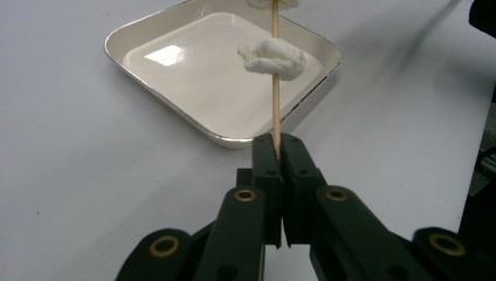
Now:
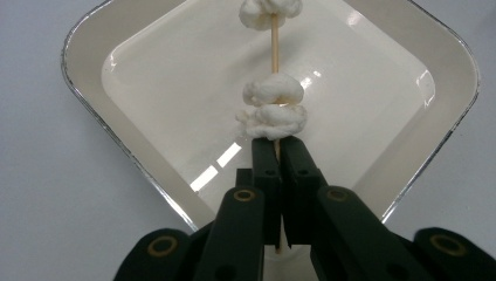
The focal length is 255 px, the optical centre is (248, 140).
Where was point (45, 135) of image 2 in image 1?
[85, 91]
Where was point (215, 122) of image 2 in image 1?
[194, 83]
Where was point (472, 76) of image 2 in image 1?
[336, 56]
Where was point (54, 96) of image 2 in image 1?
[91, 74]
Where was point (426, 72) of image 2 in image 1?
[317, 61]
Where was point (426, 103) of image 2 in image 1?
[319, 75]
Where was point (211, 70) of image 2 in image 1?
[190, 61]
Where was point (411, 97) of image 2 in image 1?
[310, 72]
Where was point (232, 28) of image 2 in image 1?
[202, 43]
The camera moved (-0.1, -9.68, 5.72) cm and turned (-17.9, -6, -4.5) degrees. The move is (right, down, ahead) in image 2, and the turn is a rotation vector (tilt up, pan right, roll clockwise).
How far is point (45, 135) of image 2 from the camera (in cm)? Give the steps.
Same point in image 1: (85, 91)
Lens distortion: small
Without the rotation = (85, 91) rotated by (17.9, 6, 4.5) degrees = (111, -7)
Disparity in y = -7 - 135 = -142 px
Pixels from centre = -7 - 140 = -147 px
Depth = (focal length * move down - pixels from centre * move ahead) / disparity = (255 * (-9.68) - (-147) * 5.72) / (-142) = (-2468.4 - (-840.84)) / (-142) = -1627.56 / (-142) = 11.5 cm
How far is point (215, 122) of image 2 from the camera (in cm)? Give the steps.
Same point in image 1: (194, 83)
Lens distortion: small
Without the rotation = (194, 83) rotated by (17.9, 6, 4.5) degrees = (225, -12)
Disparity in y = -12 - 122 = -134 px
Pixels from centre = -12 - 140 = -152 px
Depth = (focal length * move down - pixels from centre * move ahead) / disparity = (255 * (-9.68) - (-152) * 5.72) / (-134) = (-2468.4 - (-869.44)) / (-134) = -1598.96 / (-134) = 11.9 cm
